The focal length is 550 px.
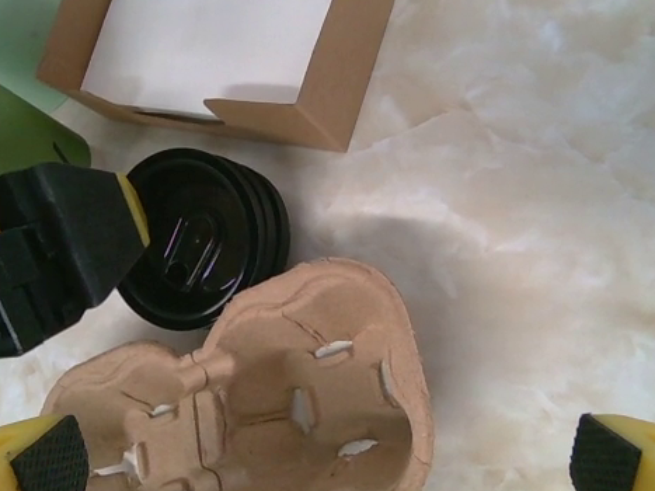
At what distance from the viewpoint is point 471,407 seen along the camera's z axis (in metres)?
0.241

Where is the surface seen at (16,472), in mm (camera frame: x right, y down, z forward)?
(-43, 31, 76)

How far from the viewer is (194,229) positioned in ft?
0.976

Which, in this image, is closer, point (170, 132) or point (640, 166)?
point (640, 166)

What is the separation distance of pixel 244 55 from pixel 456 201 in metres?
0.145

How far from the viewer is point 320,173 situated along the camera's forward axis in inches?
12.01

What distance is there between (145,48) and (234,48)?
7.4cm

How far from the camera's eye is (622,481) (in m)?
0.080

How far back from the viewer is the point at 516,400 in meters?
0.234

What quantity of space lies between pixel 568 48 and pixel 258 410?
22.8 cm

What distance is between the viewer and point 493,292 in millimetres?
249

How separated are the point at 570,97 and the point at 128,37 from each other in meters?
0.276

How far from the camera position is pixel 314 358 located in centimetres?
27.7

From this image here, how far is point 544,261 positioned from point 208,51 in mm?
221

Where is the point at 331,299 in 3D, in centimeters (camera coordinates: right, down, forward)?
(0.2, 2.4, 24.5)

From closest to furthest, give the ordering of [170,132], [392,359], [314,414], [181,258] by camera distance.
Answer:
[392,359]
[314,414]
[181,258]
[170,132]

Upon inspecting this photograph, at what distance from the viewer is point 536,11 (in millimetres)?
272

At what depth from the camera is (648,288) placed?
0.730 feet

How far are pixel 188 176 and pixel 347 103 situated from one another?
92 mm

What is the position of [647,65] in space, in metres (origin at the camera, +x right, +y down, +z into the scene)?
(0.143, -0.081, 0.243)

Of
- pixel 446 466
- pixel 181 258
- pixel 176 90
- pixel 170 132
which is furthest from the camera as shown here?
pixel 170 132

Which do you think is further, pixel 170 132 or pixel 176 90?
pixel 170 132

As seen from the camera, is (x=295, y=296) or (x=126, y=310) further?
(x=126, y=310)
